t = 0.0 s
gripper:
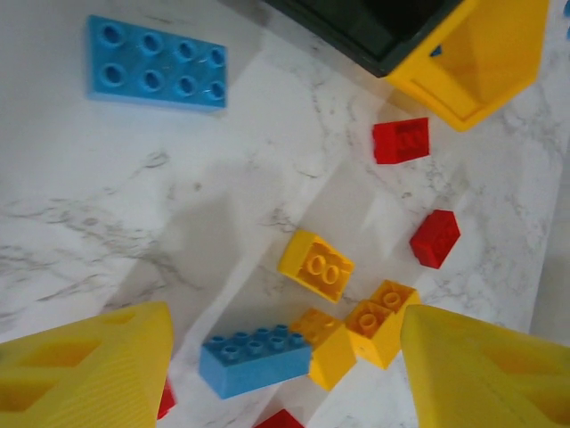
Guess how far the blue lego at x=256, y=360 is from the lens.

around 19.7 centimetres

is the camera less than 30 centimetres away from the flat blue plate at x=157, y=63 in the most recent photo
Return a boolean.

true

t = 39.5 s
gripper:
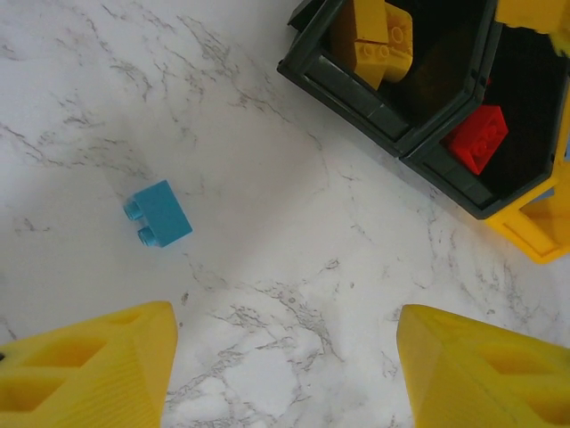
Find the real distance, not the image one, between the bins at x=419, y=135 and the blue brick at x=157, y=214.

around 19.3 centimetres

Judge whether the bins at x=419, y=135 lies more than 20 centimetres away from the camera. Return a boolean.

true

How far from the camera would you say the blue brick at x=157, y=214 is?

around 18.2 centimetres

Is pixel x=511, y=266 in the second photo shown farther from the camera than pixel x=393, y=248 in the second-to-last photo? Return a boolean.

true

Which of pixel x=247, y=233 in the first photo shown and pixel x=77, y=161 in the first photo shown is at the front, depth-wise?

pixel x=77, y=161 in the first photo shown

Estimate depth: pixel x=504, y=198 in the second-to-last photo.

around 45.1 centimetres

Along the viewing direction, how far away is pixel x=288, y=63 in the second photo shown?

around 22.1 centimetres

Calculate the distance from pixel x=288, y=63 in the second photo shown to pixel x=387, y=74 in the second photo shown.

around 11.0 centimetres

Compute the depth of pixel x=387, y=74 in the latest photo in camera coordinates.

around 28.9 centimetres

